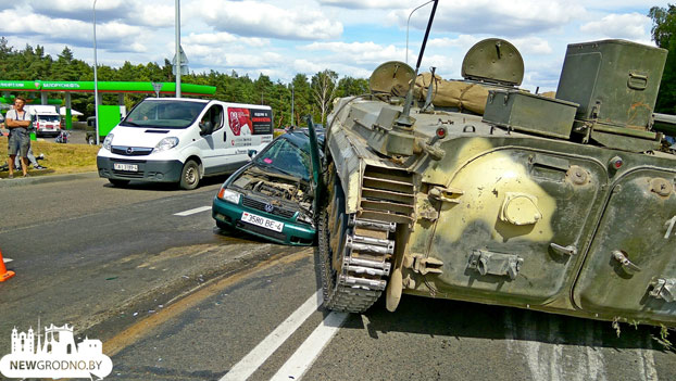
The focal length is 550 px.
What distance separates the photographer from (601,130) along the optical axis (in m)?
3.91

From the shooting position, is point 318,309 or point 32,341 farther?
point 318,309

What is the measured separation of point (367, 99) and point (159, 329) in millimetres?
5128

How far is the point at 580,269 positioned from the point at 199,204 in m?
7.67

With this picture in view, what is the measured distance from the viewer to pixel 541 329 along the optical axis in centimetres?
494

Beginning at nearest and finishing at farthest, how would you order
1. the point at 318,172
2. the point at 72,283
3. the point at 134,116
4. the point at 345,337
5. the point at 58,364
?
the point at 58,364
the point at 345,337
the point at 72,283
the point at 318,172
the point at 134,116

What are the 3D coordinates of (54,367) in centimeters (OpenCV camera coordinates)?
(-190, 119, 367)

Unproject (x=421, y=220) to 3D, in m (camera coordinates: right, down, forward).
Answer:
(0.59, 0.21, 3.85)

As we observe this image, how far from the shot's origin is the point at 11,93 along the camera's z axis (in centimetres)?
5984

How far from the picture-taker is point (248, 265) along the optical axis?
635cm

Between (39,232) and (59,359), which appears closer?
(59,359)

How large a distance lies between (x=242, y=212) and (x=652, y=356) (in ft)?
15.7

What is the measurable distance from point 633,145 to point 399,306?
252cm

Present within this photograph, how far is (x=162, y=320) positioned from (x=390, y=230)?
6.74 feet

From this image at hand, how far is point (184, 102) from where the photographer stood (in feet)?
41.7

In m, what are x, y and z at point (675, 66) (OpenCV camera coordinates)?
(18.72, -6.87, 30.28)

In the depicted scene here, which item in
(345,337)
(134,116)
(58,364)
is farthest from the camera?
(134,116)

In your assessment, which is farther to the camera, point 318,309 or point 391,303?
point 318,309

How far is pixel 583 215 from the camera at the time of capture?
3.85m

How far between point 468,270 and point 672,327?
1.85 m

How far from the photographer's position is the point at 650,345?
4.75 m

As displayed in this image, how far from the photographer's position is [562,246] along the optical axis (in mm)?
3908

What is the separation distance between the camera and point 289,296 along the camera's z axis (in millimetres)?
5289
